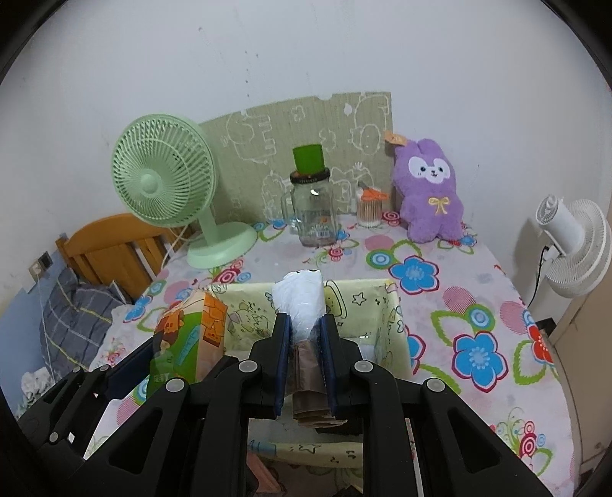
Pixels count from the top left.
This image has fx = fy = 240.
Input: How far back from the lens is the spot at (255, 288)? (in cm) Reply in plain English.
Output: Depth: 23.2 cm.
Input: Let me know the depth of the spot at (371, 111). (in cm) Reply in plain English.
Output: About 41.1 cm.
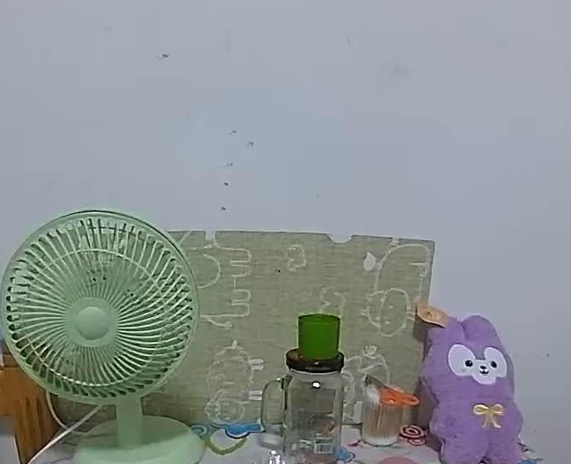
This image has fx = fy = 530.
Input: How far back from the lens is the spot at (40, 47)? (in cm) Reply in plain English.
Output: Depth: 71.8 cm.
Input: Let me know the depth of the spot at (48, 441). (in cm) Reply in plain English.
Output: About 70.0 cm.
